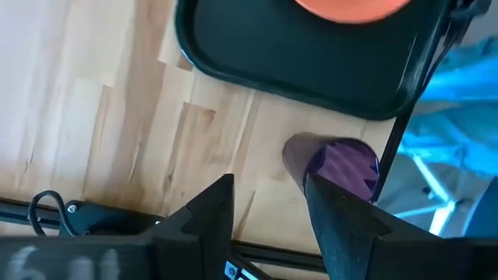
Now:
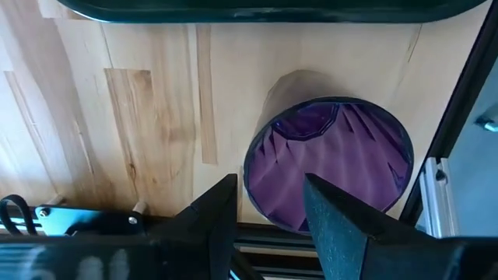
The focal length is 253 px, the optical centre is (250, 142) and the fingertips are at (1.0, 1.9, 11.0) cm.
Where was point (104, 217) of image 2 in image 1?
[126, 219]
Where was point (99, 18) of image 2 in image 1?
[200, 70]
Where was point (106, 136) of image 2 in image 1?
[160, 150]
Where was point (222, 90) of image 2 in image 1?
[258, 134]
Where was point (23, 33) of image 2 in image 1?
[137, 66]
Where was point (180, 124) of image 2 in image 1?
[222, 151]
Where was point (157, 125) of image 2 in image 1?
[205, 149]
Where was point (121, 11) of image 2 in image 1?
[212, 71]
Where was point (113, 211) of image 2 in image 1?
[135, 214]
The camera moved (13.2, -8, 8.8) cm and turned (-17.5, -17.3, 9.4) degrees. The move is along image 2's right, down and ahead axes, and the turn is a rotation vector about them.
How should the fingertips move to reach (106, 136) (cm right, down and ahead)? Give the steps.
In image 1: (160, 150)
Lens distortion: small
With the camera's turn undone = (160, 150) rotated by (17.5, 17.3, -9.4) degrees = (235, 81)
Shift in x = 235 − 106 = 129 px
Pixels from centre = 235 − 250 = -15 px
Depth = (focal length × move right − pixels from centre × move ahead) ÷ shift = (253 × 13.2 − (-15) × 8.8) ÷ 129 = (3339.6 − (-132)) ÷ 129 = 3471.6 ÷ 129 = 26.9 cm
Right of the camera ≈ -15.5 cm
Down from the camera ≈ -0.6 cm
From the fingertips = (right, down, depth) − fingertips = (-15.5, -0.6, 26.9) − (1.0, 1.9, 11.0) = (-16.5, -2.5, 15.9) cm
If I closed now, would that point be between the fingertips? no
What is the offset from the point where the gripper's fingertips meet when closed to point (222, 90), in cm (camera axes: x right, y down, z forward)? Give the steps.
In image 1: (258, 134)
Lens distortion: small
With the camera's turn undone = (258, 134) rotated by (17.5, 17.3, -9.4) degrees = (332, 42)
Shift in x = 332 − 222 = 110 px
Pixels from centre = 332 − 250 = 82 px
Depth = (focal length × move right − pixels from centre × move ahead) ÷ shift = (253 × 13.2 − 82 × 8.8) ÷ 110 = (3339.6 − 721.6) ÷ 110 = 2618 ÷ 110 = 23.8 cm
Right of the camera = (x − centre x) × depth ÷ focal length = (222 − 250) × 23.8 ÷ 253 = -2.6 cm
Down from the camera = (y − centre y) × depth ÷ focal length = (90 − 142) × 23.8 ÷ 253 = -4.9 cm
From the fingertips = (right, down, depth) − fingertips = (-2.6, -4.9, 23.8) − (1.0, 1.9, 11.0) = (-3.6, -6.8, 12.8) cm
If I closed now, would that point be between the fingertips? no
